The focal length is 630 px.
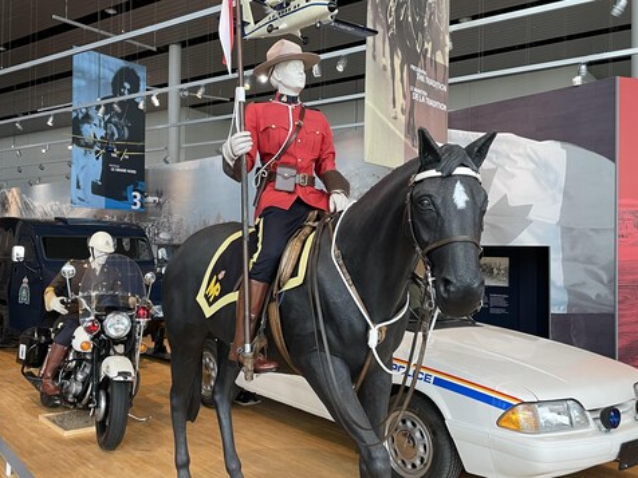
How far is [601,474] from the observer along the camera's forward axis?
4.07 m

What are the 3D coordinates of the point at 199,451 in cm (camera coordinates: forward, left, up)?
(436, 83, -148)

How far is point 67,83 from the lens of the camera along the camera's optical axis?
56.6 ft

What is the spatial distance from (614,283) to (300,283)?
15.0ft

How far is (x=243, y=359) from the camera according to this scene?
253 centimetres

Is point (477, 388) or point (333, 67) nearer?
point (477, 388)

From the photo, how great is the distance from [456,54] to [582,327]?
9.33 meters

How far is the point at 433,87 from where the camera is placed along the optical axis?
5324 millimetres

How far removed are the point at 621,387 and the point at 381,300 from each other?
2.11m

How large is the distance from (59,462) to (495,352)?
291 cm

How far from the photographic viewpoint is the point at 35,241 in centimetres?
762

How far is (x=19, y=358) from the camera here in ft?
19.5

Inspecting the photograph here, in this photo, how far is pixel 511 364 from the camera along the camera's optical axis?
3.73m

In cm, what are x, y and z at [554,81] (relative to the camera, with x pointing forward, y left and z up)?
(1413, -522, 351)

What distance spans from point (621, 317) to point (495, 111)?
263cm

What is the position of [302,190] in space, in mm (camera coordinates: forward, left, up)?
(2757, 74, 211)

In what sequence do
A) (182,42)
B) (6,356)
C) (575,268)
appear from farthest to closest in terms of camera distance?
1. (182,42)
2. (6,356)
3. (575,268)

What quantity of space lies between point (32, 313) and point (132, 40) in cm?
779

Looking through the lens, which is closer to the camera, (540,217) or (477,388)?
(477,388)

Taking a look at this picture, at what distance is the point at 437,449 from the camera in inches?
143

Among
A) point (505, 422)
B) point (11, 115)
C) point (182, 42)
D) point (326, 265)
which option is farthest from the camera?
point (11, 115)

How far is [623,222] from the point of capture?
19.9ft

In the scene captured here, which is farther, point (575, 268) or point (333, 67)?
point (333, 67)
